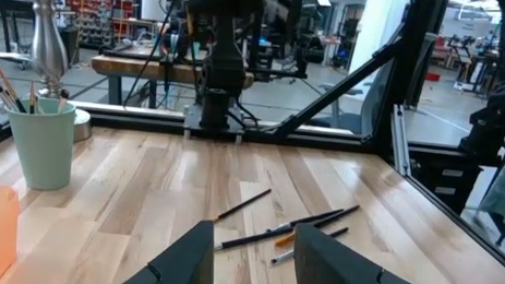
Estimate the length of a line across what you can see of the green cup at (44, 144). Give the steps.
True size ≈ 6.9 cm
Edge pixels: (17, 152), (72, 137)
Size in the image = √((72 − 17)² + (152 − 137)²) = 57 px
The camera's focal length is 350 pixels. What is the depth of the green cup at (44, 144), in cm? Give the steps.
Distance = focal length × true size ÷ size in the image = 350 × 6.9 ÷ 57 = 42.4 cm
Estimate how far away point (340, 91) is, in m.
0.728
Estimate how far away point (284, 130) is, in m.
0.772
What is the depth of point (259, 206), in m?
0.504
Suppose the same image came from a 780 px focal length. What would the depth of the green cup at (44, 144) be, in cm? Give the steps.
Distance = focal length × true size ÷ size in the image = 780 × 6.9 ÷ 57 = 94.4 cm
